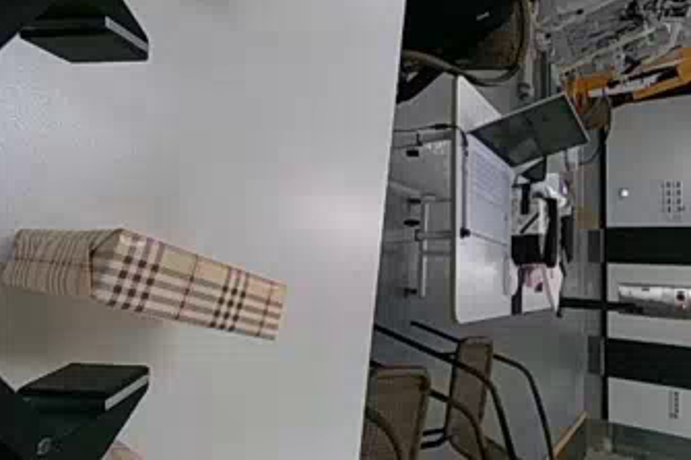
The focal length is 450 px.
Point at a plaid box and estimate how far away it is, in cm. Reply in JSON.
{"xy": [110, 267], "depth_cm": 17.4}
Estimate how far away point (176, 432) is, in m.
0.310
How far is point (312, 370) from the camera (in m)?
0.434
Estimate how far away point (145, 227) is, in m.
0.295
